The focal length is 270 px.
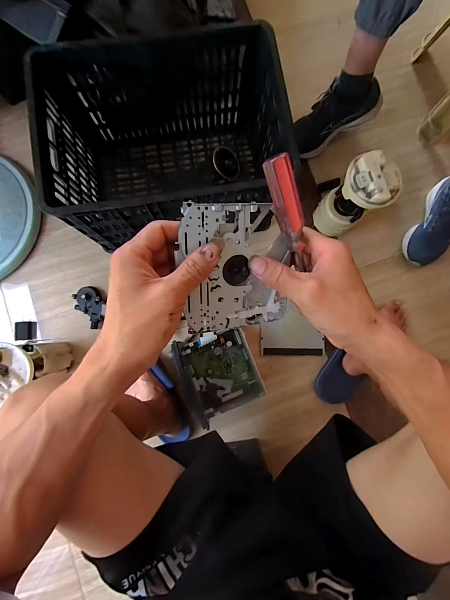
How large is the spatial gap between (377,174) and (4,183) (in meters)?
0.92

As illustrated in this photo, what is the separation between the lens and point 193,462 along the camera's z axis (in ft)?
1.45

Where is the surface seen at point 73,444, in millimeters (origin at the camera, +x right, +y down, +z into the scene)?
(-124, 118, 221)

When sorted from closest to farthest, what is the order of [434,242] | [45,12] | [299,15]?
1. [45,12]
2. [434,242]
3. [299,15]

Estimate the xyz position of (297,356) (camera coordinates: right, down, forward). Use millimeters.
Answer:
(200, 156, 748)

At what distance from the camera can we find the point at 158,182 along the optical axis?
76.6 cm

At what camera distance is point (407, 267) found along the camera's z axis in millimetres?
785

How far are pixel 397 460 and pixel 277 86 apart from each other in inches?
26.50

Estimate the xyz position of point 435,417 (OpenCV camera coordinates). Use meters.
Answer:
(0.187, 0.104, 0.240)

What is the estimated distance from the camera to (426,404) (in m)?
0.24

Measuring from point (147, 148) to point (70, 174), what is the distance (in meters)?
0.25

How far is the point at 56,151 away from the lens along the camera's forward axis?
0.55 m

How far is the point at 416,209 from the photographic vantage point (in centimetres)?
78.7

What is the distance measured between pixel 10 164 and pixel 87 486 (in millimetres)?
858

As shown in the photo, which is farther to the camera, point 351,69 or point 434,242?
point 434,242

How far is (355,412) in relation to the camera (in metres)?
0.73

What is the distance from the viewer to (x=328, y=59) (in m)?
0.86

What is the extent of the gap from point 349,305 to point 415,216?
74.8cm

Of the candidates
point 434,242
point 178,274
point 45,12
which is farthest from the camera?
point 434,242

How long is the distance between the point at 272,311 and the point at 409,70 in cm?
101.2

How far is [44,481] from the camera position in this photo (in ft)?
0.71

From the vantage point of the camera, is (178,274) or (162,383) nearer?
(178,274)
